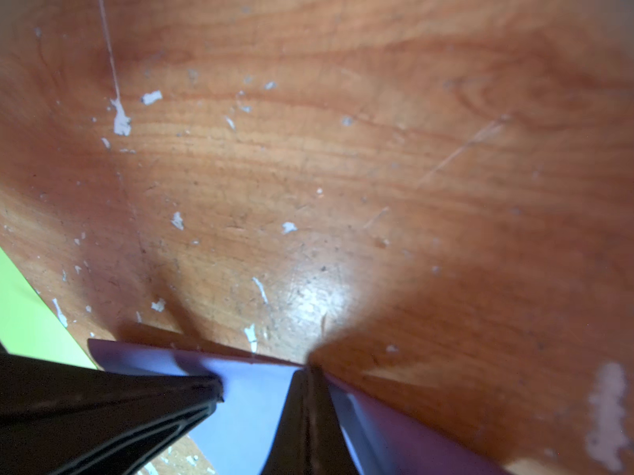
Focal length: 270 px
Prompt: the depth at the purple paper located at x=252, y=402? A rough figure will do. Tell me briefly.
Response: Roughly 11 centimeters.

Prompt: Straight-line distance, the purple paper located at x=252, y=402 to the lime-green paper located at x=18, y=299? A rough figure will do. Tell me briefly.
Response: Roughly 21 centimeters in a straight line.

Prompt: Is the spot at x=507, y=284 nearer the camera than the lime-green paper located at x=18, y=299 is?
Response: Yes

Prompt: What's the depth of the spot at x=314, y=252 in this frame? A rough figure will do. Answer in a sentence.
Response: The spot at x=314, y=252 sits about 9 centimeters away.

Prompt: At what distance from the camera does the spot at x=229, y=299 appear? A rough figure will do. Tell me briefly.
Response: Around 11 centimeters.

Prompt: The spot at x=175, y=396 — depth? A rough figure will do. Answer in a sentence.
Response: The spot at x=175, y=396 sits about 10 centimeters away.

